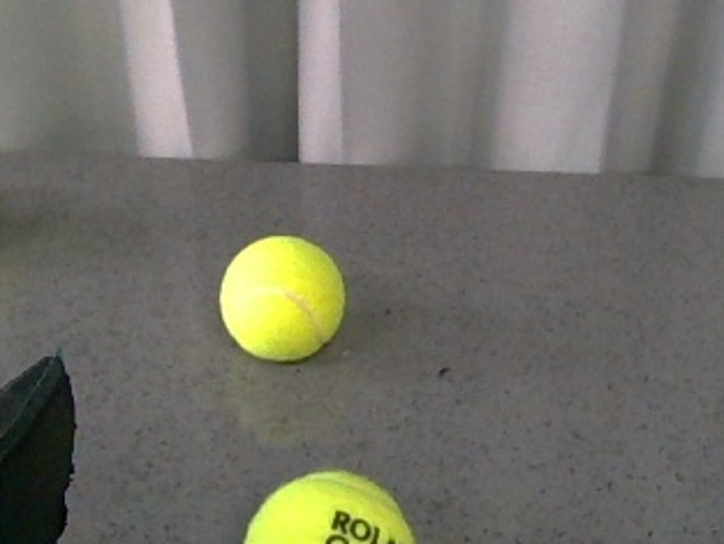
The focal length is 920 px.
Relative to the camera, pixel (x=510, y=209) sits at a depth of 25.6 in.
distance from pixel (x=510, y=209) to pixel (x=58, y=19) is roughly 14.8 in
In this image, the depth of pixel (x=708, y=130) is roughly 27.9 in.
From where the picture was taken, pixel (x=58, y=19) is about 27.6 in away.
The camera depth at pixel (x=556, y=75) is 26.5 in.
